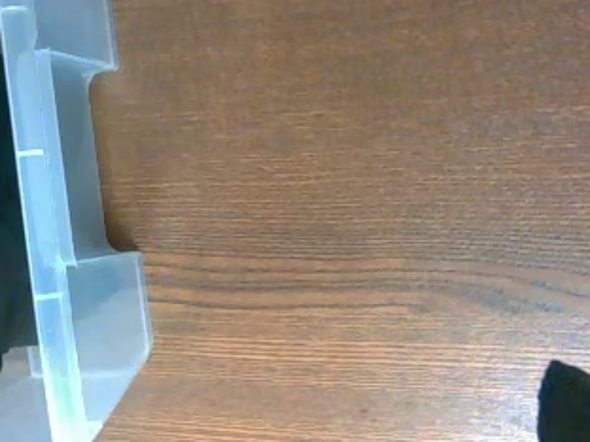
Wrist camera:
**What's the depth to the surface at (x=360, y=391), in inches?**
13.3in

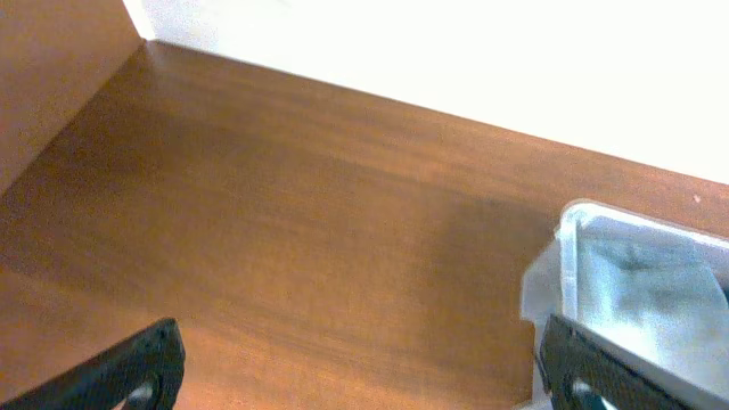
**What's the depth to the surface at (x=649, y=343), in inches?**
12.0in

